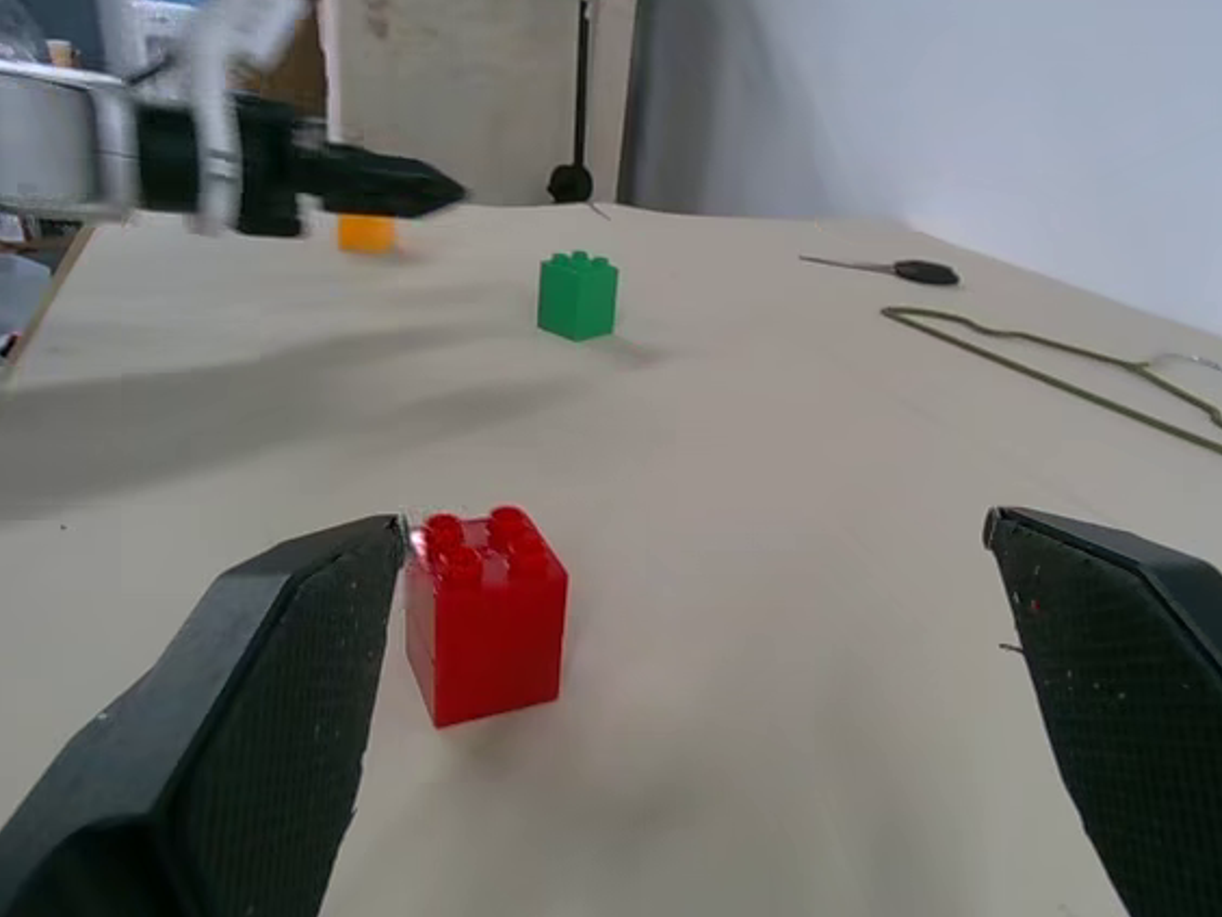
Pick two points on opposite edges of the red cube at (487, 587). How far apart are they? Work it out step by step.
Real size ≈ 4.8 cm
Edges: (487, 514), (487, 716)
Size in the image = 716 - 514 = 202 px
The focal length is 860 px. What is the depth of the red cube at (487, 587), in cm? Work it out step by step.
Depth = focal length × real size / size in the image = 860 × 4.8 / 202 = 20.4 cm
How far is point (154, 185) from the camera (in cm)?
33.1
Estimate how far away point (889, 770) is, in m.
0.202
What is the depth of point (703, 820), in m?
0.183
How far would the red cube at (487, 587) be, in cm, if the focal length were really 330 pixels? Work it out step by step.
Depth = focal length × real size / size in the image = 330 × 4.8 / 202 = 7.8 cm
